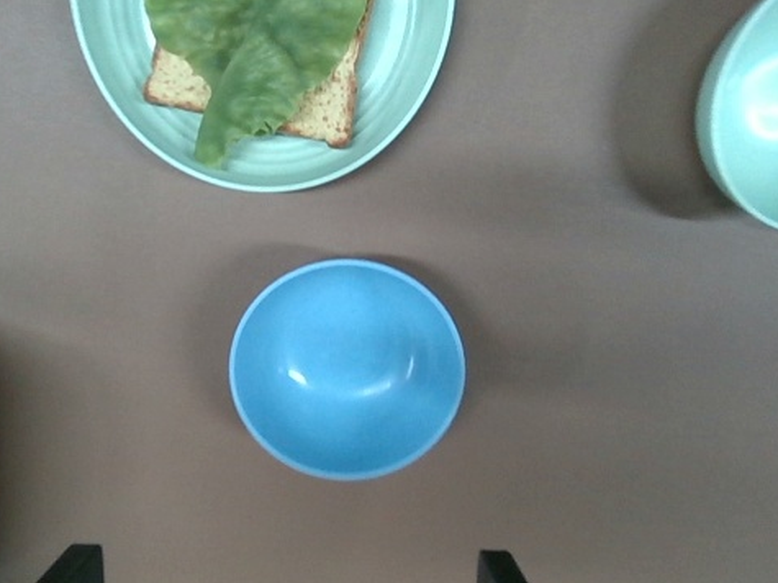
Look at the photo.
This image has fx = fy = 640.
Question: The blue bowl near [346, 349] less wide than 10 cm?
Answer: no

Question: Estimate the camera's range to the blue bowl near [346, 349]. Give it in cm. Digits only.
Answer: 40.7

